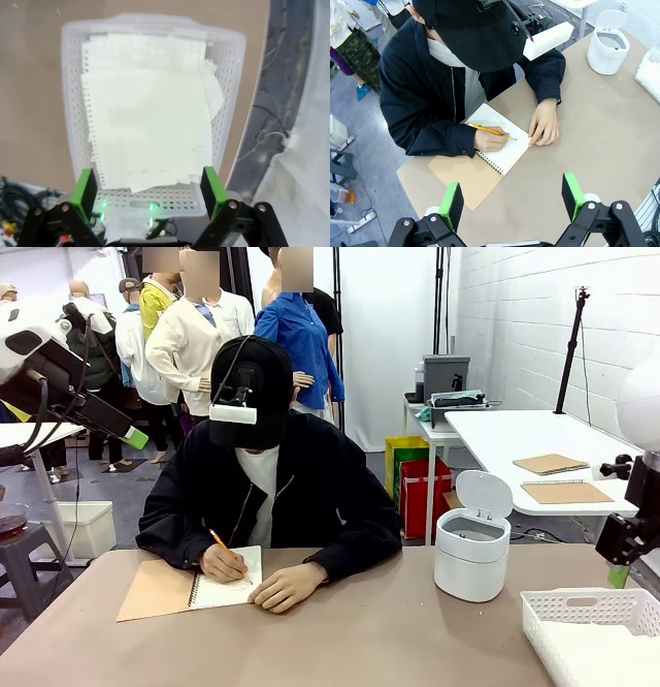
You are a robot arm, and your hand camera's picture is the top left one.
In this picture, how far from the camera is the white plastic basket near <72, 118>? Estimated at 22.3 centimeters.
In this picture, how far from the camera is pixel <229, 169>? Estimated at 35.4 centimeters.
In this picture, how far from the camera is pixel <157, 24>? Estimated at 18.2 centimeters.
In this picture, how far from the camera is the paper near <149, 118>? Estimated at 28.0 centimeters.
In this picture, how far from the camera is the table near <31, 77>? Estimated at 25.6 centimeters.
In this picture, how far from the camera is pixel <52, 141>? Estimated at 30.7 centimeters.
